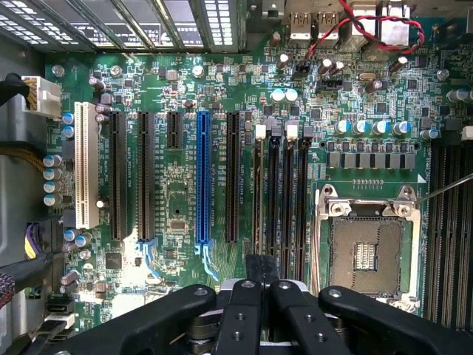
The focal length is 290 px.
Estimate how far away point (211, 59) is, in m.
0.202
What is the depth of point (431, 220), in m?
0.204
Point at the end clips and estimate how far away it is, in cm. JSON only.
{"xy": [260, 132], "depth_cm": 18.1}
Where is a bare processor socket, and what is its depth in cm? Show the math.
Pixel: (366, 252)
Endpoints: (331, 254), (399, 257)
Apparent span = √((399 - 331)² + (257 - 254)²) = 68 px
True span ≈ 4.9 cm
Depth = focal length × true span / apparent span = 290 × 4.9 / 68 = 20.9 cm
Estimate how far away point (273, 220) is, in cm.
20.3
